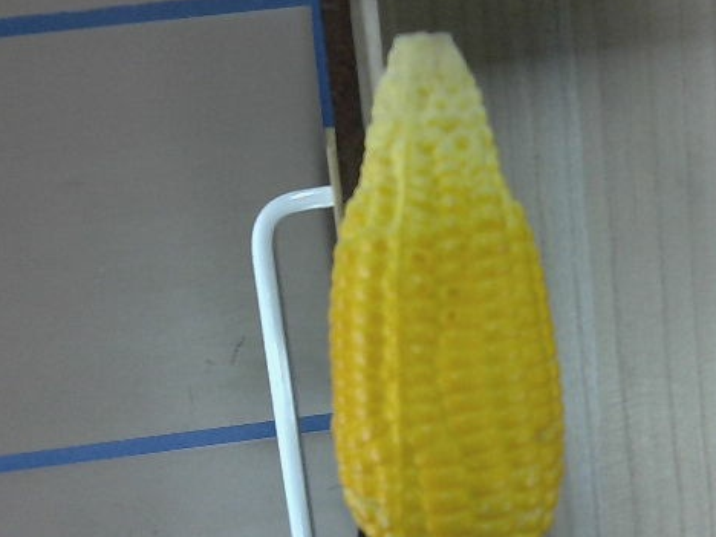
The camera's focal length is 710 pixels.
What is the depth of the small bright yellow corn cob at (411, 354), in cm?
13.5
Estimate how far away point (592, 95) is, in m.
0.270
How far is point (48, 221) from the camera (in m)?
0.387
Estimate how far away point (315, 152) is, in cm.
39.3
